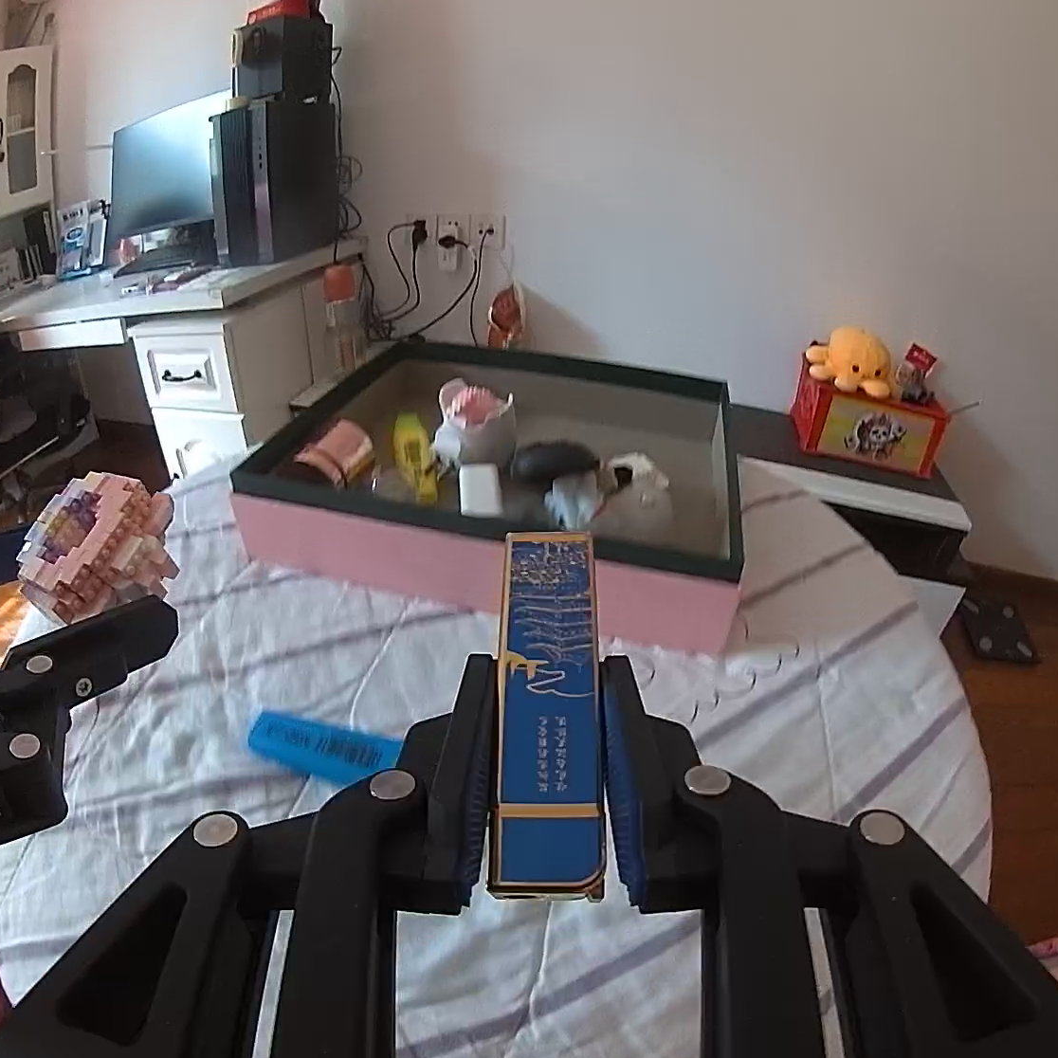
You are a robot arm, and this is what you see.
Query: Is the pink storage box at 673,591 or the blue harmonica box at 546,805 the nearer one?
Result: Pretty sure it's the blue harmonica box.
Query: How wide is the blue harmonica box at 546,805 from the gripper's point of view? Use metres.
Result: Just about 0.018 m.
